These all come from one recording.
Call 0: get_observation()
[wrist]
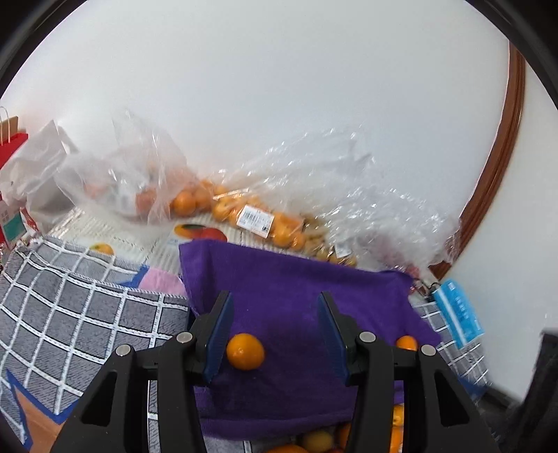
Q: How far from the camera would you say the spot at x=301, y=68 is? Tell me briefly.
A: Maybe 11.4 inches.
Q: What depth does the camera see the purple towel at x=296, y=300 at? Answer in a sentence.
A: That's 10.6 inches.
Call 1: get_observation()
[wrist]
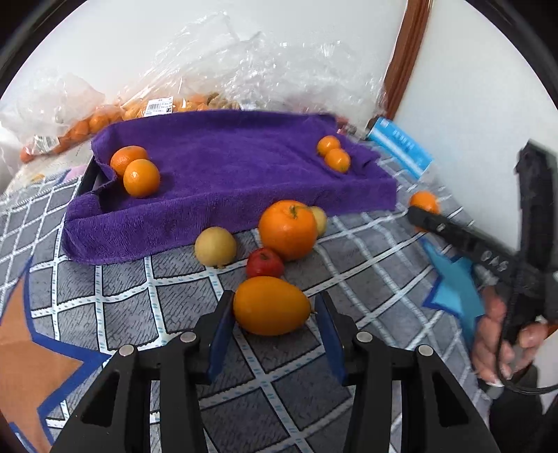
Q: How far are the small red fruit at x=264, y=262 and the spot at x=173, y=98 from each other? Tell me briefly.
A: Roughly 13.5 inches in a straight line.
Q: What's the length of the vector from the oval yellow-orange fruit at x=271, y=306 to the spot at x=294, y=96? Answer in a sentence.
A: It comes to 15.1 inches.
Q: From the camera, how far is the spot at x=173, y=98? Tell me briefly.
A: Roughly 10.8 inches.
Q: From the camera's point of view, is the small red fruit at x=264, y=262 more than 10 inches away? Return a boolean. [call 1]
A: false
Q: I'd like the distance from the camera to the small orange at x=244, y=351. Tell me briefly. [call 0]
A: Maybe 6.3 inches.
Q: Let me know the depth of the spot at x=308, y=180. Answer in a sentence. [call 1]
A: The camera is 9.1 inches from the spot at x=308, y=180.
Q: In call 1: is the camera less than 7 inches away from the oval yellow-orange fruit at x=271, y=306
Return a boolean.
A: true
